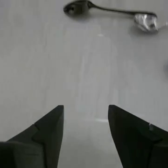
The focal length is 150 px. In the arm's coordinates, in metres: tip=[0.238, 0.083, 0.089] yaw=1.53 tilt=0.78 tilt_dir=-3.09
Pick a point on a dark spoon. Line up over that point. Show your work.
Dark spoon: at (108, 9)
Where the gripper would land: (86, 129)
Gap right in the image ≈ 0.045 m
Gap up in the image ≈ 0.210 m
Image right, in the arm's axes = (cos(yaw), sin(yaw)) = (cos(1.53), sin(1.53)) = (0.041, 0.999)
Image up, in the arm's axes = (-sin(yaw), cos(yaw)) = (-0.999, 0.041)
Move = gap right × image right + gap up × image up = 0.045 × (0.041, 0.999) + 0.210 × (-0.999, 0.041) = (-0.208, 0.054) m
Goal = tip + move = (0.238, 0.083) + (-0.208, 0.054) = (0.030, 0.137) m
Distance to move = √((-0.208)² + 0.054²) = 0.215 m
Lined up to begin with (within 0.02 m)? 0.215 ≥ 0.02, so no
